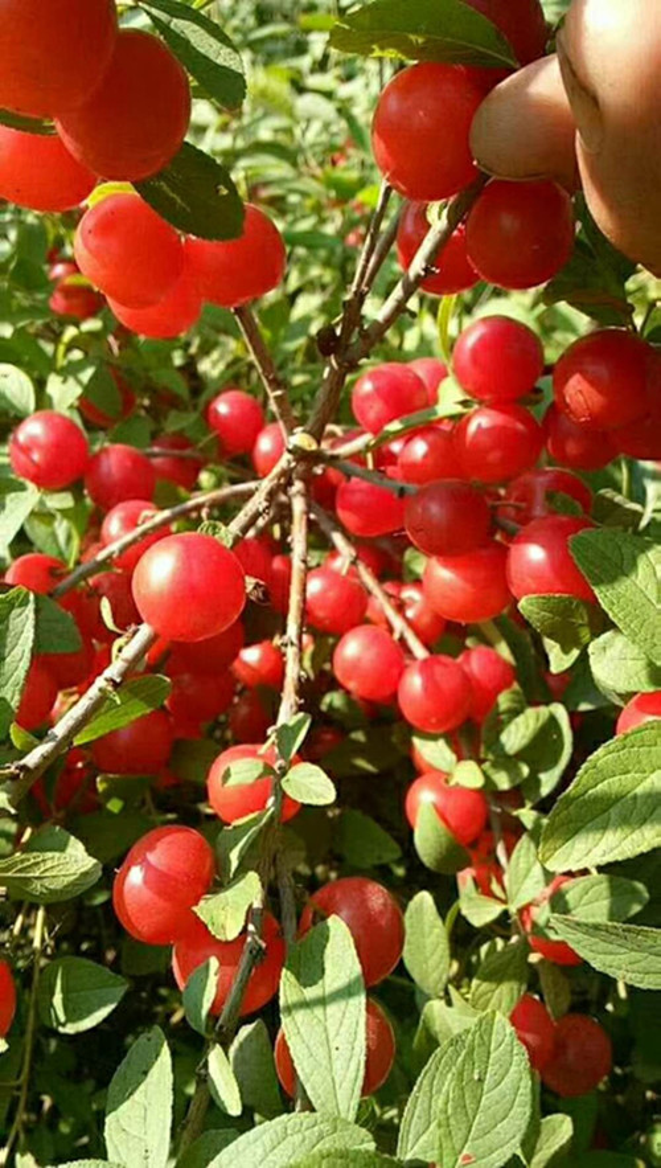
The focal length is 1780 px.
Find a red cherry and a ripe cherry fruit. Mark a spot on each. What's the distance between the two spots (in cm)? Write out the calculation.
Red cherry: pixel (131, 111), depth ≈ 22.2 cm
Ripe cherry fruit: pixel (426, 128), depth ≈ 23.7 cm
Difference in the image plane ≈ 3.8 cm
Depth difference = 23.7 − 22.2 = 1.5 cm
Distance = √(difference in the image plane² + depth difference²) = √(3.8² + 1.5²) = 4.1 cm
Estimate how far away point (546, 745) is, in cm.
30.3
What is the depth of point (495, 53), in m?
0.229
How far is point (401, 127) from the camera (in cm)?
24.0
